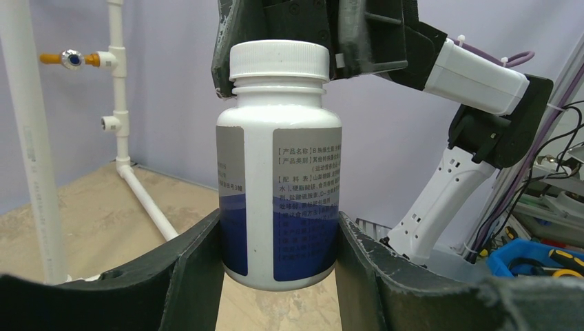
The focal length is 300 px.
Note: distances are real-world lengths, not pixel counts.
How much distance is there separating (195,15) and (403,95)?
53.7 centimetres

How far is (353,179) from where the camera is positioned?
80.0 centimetres

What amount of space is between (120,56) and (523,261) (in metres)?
1.052

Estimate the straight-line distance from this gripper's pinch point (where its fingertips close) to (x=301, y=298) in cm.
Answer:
47.0

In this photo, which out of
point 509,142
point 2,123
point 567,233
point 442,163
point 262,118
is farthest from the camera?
point 567,233

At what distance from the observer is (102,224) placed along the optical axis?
2.033 ft

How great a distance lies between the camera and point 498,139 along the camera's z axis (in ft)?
1.316

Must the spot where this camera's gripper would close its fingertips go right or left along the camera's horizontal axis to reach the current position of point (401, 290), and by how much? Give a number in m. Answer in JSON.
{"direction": "right", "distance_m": 0.028}

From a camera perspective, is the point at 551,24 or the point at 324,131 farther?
the point at 551,24

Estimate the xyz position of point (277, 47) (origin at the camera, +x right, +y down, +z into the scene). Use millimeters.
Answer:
(-6, -39, 97)

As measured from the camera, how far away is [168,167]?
2.989 ft

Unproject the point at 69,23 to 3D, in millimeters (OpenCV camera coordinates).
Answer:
(-488, -309, 633)

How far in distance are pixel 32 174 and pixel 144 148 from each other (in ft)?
1.902

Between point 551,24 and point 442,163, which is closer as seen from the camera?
point 442,163

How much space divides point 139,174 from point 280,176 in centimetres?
83.3

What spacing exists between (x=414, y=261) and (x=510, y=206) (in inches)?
15.74

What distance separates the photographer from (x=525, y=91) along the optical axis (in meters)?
0.375

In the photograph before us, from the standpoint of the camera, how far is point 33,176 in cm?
34.8

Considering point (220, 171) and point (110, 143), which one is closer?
point (220, 171)

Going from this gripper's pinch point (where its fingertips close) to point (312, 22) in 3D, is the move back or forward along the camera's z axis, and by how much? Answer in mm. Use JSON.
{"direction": "forward", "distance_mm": 25}

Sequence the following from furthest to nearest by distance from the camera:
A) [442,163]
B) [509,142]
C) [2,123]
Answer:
[2,123] → [442,163] → [509,142]

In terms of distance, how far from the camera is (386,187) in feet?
2.596

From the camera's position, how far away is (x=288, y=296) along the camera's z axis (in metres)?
0.560

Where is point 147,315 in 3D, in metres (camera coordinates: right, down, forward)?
(-0.031, 0.031, 0.062)

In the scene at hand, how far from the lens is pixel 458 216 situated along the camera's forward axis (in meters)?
0.773

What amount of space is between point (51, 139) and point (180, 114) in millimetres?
296

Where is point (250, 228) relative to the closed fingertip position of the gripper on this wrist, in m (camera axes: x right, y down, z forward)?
(-0.009, -0.002, -0.042)
